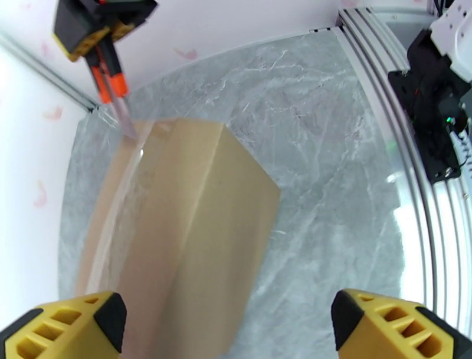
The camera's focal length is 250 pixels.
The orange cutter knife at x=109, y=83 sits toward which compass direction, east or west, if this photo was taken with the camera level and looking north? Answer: West
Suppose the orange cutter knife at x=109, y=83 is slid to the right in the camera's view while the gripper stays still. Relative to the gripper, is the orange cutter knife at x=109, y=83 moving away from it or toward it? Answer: Toward it
